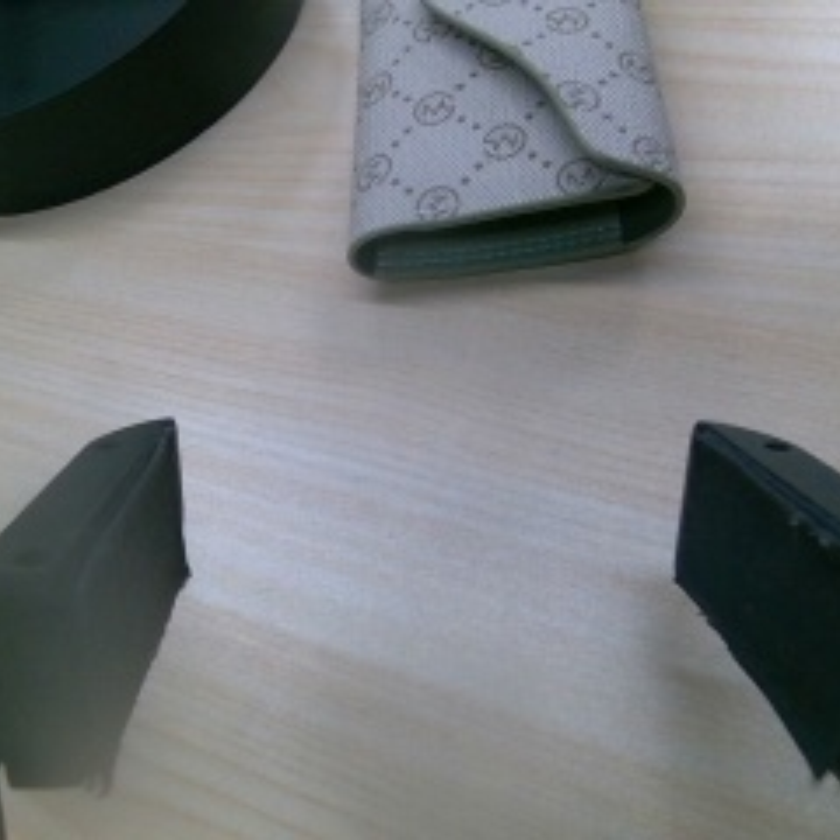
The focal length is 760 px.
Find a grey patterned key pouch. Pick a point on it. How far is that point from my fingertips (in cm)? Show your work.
Where the fingertips would meet: pixel (422, 463), depth ~ 11.2 cm
Grey patterned key pouch: pixel (516, 176), depth ~ 14.6 cm
Forward = object depth - fingertip depth = 14.6 - 11.2 = 3.4 cm
Right of the fingertips ~ 2.1 cm
Down from the fingertips ~ -5.3 cm
Distance = sqrt(forward**2 + right**2 + down**2) = sqrt(3.4**2 + 2.1**2 + (-5.3)**2) = 6.6 cm
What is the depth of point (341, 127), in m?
0.193
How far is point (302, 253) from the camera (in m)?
0.177
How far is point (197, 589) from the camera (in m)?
0.144
